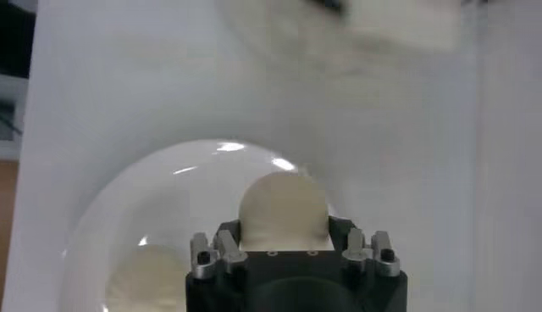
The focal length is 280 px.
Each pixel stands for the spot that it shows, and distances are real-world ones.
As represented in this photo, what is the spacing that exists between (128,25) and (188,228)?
243mm

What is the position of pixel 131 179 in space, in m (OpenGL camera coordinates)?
(-0.151, -0.021, -0.297)

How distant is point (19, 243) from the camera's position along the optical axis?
0.290m

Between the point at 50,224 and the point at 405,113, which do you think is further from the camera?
the point at 405,113

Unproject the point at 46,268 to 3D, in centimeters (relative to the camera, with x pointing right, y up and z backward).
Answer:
(-24.1, -11.5, -29.4)

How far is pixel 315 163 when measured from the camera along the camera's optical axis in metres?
0.370

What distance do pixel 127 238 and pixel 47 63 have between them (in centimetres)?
20.9

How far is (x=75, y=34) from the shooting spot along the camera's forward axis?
0.309 m

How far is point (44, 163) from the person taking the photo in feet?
0.976

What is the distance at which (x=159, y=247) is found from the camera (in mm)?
316

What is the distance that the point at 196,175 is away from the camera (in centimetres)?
31.8

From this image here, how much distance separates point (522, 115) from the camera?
40.1 centimetres

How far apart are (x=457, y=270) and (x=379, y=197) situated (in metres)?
0.178

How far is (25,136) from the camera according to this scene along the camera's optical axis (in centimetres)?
29.5

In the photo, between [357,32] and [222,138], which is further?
[357,32]

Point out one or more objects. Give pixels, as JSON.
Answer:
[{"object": "bun", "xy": [282, 212]}]

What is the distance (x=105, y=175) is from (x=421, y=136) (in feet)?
1.376

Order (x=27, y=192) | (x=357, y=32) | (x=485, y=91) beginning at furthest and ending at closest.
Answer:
(x=485, y=91) > (x=357, y=32) > (x=27, y=192)
